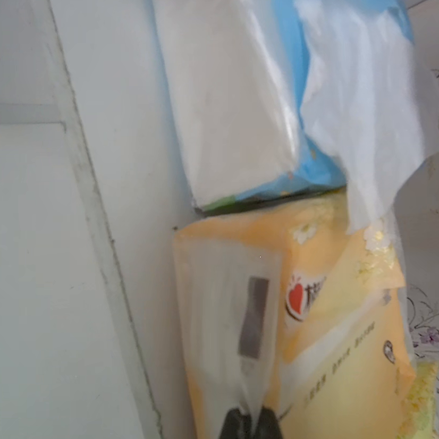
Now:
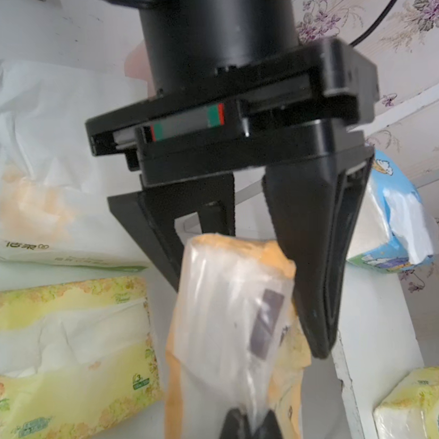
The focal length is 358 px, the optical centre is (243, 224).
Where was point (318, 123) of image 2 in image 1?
moved
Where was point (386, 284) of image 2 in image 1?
hidden
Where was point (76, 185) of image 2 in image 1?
out of view
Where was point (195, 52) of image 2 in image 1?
out of view
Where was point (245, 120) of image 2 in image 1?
out of view
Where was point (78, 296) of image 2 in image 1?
out of view
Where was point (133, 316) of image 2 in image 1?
out of view
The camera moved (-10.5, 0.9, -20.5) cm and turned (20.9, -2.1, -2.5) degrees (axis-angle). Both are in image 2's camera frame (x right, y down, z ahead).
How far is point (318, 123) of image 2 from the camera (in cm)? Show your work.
Match in image 1: it moved, so can't triangulate
Depth by eye: about 10.3 cm
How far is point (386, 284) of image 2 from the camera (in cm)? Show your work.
Match in image 1: hidden, so can't triangulate
Depth by eye: about 41.4 cm
